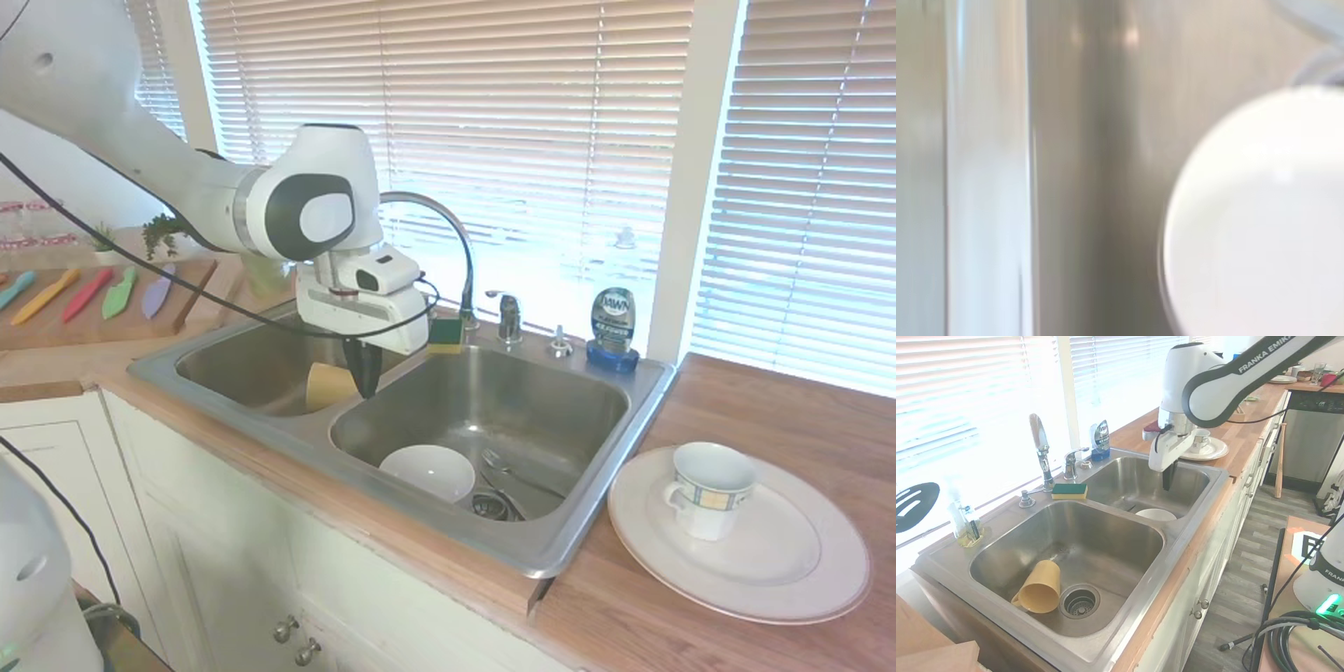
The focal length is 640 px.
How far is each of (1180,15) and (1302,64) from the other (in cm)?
9.0

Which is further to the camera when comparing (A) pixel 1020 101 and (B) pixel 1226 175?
(B) pixel 1226 175

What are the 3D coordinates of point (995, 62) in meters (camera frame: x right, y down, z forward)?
(-0.043, -0.036, 0.229)

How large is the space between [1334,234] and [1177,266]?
0.284ft

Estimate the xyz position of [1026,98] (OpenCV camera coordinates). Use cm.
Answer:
(-3.2, -2.4, 22.7)

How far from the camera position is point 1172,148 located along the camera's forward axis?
437 millimetres

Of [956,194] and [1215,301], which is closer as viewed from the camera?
[956,194]

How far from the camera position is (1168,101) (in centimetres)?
44.0

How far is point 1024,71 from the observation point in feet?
0.751

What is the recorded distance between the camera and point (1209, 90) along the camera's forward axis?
0.440 meters

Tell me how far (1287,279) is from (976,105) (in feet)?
0.630

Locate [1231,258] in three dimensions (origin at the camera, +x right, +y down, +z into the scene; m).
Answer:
(0.058, 0.048, 0.334)

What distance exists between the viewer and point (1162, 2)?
1.470 ft

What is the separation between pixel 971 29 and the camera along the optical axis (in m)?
0.231

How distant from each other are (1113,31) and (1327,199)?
194mm

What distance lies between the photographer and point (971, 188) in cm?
22.5

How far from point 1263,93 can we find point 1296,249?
138 millimetres

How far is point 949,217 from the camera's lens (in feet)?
0.736

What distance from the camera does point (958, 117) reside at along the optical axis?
0.228 meters

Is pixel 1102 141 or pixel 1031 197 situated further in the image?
pixel 1102 141
